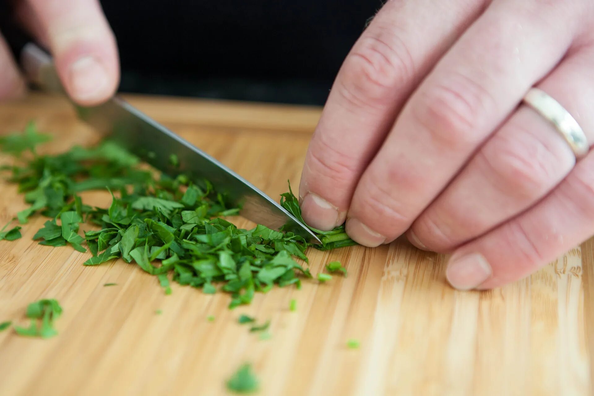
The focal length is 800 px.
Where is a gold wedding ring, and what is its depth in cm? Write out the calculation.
Pixel: (559, 120)
Endpoints: (530, 88), (587, 152)
Size in pixels = √((587 - 530)² + (152 - 88)²) = 86 px
Actual size ≈ 2.0 cm
Distance = focal length × actual size / size in pixels = 800 × 2.0 / 86 = 18.6 cm
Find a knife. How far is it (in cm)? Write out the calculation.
Pixel: (156, 143)
Endpoints: (2, 27), (320, 243)
Size in pixels = √((320 - 2)² + (243 - 27)²) = 384 px
Actual size ≈ 12.1 cm
Distance = focal length × actual size / size in pixels = 800 × 12.1 / 384 = 25.2 cm
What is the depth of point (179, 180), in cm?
24.6
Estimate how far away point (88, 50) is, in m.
0.236
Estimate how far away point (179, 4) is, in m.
0.307
